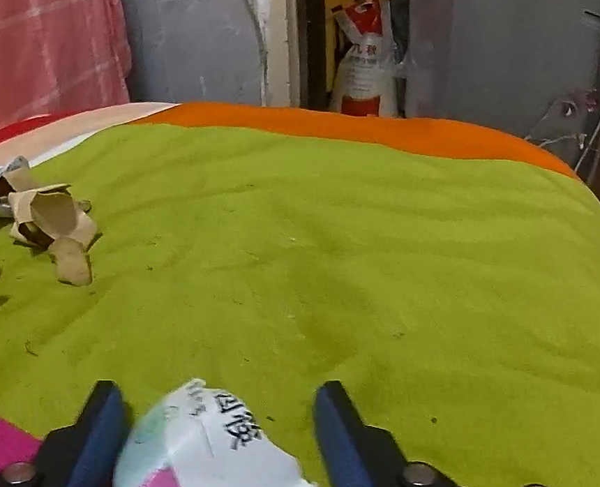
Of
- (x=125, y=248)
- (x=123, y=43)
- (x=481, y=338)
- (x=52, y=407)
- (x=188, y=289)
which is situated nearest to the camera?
(x=52, y=407)

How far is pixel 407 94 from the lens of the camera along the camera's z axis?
1.445m

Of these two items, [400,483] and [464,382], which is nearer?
[400,483]

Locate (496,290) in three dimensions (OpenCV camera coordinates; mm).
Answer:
(75, 16, 149)

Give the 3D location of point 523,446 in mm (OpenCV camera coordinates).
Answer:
(63, 51, 95)

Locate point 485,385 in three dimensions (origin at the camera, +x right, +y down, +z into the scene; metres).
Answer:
(0.057, 0.040, 0.115)

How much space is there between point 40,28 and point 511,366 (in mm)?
526

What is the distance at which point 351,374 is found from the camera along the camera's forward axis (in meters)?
0.125

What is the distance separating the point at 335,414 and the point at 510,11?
1.063 meters

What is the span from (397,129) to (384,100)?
1358mm

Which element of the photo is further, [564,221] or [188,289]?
[564,221]

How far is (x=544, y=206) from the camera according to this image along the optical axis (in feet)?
0.638

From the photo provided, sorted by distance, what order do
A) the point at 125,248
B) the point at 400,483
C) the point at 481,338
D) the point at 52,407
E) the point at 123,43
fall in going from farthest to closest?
1. the point at 123,43
2. the point at 125,248
3. the point at 481,338
4. the point at 52,407
5. the point at 400,483

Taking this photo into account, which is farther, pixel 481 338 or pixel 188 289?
pixel 188 289

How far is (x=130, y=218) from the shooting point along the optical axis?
0.639 feet

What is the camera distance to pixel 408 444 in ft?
0.335

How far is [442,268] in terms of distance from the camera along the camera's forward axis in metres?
0.161

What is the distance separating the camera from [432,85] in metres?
1.115

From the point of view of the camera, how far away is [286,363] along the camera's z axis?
0.130m

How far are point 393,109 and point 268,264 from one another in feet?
5.006

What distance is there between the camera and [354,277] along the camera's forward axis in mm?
160

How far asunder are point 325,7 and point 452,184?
1.327 metres

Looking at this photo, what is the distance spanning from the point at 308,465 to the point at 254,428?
1.8cm
